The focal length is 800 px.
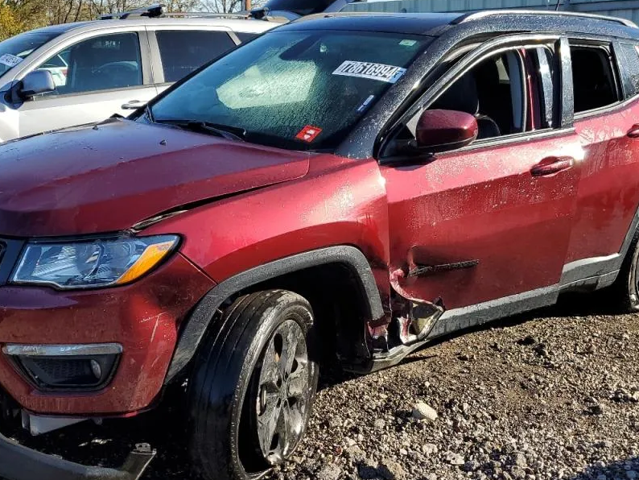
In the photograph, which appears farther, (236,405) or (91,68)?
(91,68)

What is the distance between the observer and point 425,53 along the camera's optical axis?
12.0ft

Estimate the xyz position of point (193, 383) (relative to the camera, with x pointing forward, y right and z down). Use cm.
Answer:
(277, -44, 50)

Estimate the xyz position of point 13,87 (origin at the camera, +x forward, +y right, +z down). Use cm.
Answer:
(660, -250, -124)

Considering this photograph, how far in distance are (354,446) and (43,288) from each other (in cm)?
154

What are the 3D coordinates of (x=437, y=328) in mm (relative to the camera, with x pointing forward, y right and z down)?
(3651, 539, 403)

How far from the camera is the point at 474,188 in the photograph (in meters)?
3.64

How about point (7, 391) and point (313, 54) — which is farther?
point (313, 54)

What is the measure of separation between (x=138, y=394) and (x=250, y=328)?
0.44 metres

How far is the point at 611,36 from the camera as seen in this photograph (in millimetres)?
4767

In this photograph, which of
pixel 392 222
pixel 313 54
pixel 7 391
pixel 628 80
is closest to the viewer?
pixel 7 391

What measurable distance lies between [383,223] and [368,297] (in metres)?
0.31

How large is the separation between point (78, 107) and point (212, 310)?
457 centimetres

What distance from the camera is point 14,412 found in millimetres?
2735

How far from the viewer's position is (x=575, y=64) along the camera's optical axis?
441 centimetres

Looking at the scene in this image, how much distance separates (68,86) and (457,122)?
4538 mm

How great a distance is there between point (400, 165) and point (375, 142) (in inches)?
5.8

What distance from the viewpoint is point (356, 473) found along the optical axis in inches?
128

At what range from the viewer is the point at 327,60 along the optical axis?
12.7 ft

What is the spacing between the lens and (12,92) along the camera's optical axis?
6.59 metres

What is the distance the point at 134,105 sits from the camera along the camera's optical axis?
699cm

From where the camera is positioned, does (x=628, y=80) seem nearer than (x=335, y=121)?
No

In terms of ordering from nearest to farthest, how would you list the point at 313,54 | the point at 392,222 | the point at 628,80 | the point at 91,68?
the point at 392,222
the point at 313,54
the point at 628,80
the point at 91,68
